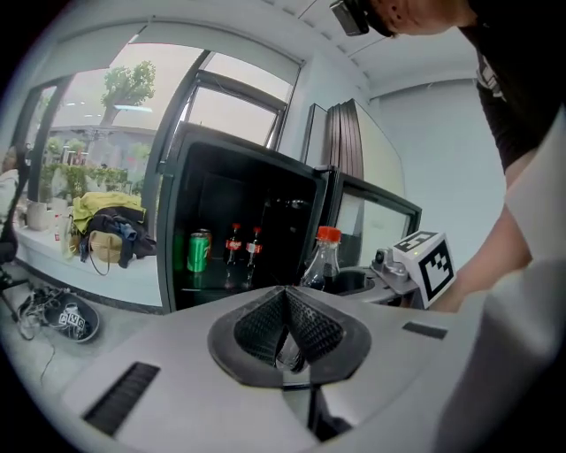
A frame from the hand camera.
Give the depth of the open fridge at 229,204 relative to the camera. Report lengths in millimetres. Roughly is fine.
518
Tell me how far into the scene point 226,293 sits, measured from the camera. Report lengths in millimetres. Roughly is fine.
327
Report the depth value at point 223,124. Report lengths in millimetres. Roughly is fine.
956
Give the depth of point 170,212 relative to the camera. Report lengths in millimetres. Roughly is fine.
205
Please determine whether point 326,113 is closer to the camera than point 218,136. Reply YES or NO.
NO
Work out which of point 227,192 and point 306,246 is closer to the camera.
point 306,246
